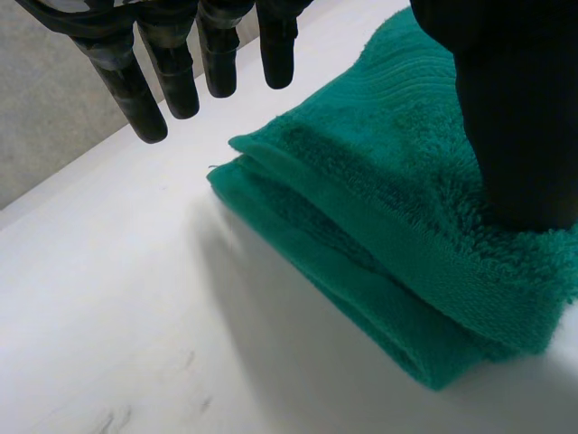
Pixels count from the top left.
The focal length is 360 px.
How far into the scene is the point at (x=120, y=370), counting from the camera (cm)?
around 16.7 centimeters
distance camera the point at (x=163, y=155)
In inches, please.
around 14.8 inches
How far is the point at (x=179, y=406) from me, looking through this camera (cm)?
around 13.6 centimeters
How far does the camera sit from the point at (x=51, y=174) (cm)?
around 60.4 centimeters
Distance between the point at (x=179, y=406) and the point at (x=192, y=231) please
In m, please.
around 0.115 meters
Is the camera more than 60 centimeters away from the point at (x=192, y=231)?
no
